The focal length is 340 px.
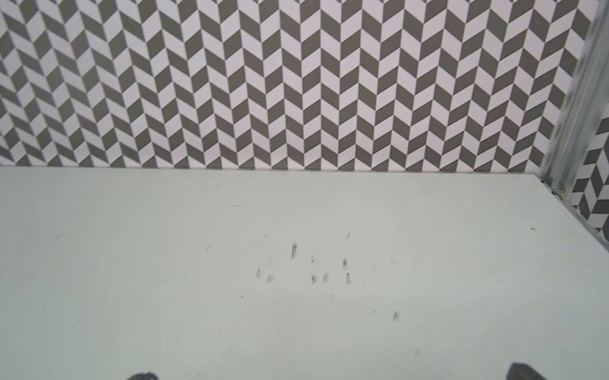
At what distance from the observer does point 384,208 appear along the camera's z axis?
0.386 m

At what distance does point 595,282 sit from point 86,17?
0.611 m

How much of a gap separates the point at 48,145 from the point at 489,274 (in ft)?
2.010

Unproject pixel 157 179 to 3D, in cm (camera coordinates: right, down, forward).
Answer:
(-19.3, -1.1, 46.2)

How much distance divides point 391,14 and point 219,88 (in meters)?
0.235

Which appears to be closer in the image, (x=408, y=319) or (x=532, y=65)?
(x=408, y=319)

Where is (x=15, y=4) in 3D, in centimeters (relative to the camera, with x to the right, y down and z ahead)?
(-35.6, -21.4, 44.6)

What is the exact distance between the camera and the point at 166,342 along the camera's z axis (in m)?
0.252

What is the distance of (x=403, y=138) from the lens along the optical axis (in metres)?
0.473

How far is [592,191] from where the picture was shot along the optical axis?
424 millimetres

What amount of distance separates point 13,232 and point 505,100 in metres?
0.596

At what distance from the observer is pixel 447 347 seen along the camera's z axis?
238mm

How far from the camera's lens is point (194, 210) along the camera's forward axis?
397 millimetres

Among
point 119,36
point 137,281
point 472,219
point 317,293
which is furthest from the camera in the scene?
point 119,36

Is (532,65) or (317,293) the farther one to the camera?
(532,65)

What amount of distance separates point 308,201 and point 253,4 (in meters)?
0.231

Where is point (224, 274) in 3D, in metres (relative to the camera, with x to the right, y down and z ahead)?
(-0.071, 0.073, 0.308)

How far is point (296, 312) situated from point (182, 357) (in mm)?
88

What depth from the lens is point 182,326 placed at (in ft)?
0.867

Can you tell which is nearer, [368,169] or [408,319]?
[408,319]

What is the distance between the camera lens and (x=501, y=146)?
18.33 inches

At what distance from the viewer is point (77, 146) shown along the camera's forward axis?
0.528m

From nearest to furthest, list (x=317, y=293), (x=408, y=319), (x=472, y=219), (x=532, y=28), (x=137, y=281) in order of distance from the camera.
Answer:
(x=408, y=319), (x=317, y=293), (x=137, y=281), (x=472, y=219), (x=532, y=28)
